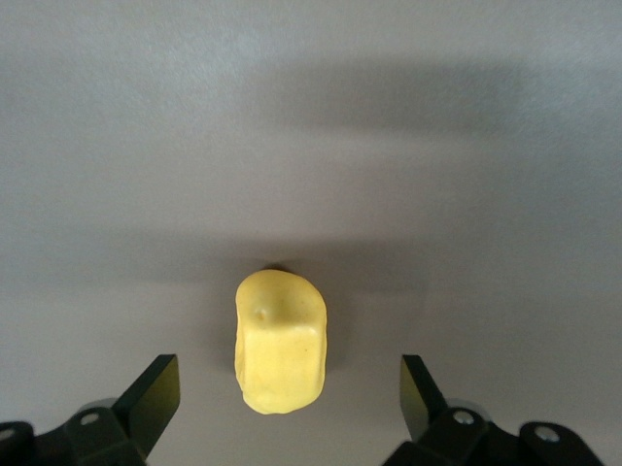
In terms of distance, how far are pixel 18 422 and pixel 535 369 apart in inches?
10.49

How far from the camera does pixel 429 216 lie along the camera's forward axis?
0.204 metres

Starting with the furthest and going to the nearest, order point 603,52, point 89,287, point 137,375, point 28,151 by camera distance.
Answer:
point 137,375, point 89,287, point 28,151, point 603,52

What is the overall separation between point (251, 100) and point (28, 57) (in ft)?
0.351

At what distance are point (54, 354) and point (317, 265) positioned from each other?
190mm

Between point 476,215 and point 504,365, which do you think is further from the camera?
point 504,365

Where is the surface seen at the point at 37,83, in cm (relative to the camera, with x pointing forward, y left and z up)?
(18.3, 13.5, 7.5)

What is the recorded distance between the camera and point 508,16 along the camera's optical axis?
0.166 metres

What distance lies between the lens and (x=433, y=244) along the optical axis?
0.689 feet

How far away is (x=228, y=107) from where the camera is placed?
0.185m

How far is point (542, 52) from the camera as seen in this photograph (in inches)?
6.74

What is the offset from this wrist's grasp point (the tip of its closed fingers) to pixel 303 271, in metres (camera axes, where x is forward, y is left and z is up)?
(0.055, -0.004, 0.042)

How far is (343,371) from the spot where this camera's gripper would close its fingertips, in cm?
9.2

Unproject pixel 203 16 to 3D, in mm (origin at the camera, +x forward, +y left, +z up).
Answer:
(169, 50, 100)

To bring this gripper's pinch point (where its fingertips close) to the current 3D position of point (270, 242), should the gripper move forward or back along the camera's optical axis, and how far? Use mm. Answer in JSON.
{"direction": "forward", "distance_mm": 48}

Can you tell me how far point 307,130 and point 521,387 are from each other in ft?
0.713

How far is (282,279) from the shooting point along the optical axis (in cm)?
19.7

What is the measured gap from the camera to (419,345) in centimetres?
23.7

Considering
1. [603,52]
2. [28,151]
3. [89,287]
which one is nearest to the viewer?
[603,52]

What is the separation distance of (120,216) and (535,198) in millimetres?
225

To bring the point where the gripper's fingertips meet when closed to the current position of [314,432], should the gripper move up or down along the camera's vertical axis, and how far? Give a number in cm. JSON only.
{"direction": "down", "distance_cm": 7.9}

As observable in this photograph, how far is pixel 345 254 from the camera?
0.214 m

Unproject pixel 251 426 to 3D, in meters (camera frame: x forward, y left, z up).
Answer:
(0.270, 0.045, -0.137)

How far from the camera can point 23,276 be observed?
0.227m

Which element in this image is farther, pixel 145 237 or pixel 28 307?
pixel 28 307

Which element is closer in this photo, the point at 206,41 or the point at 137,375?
the point at 206,41

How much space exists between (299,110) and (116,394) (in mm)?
232
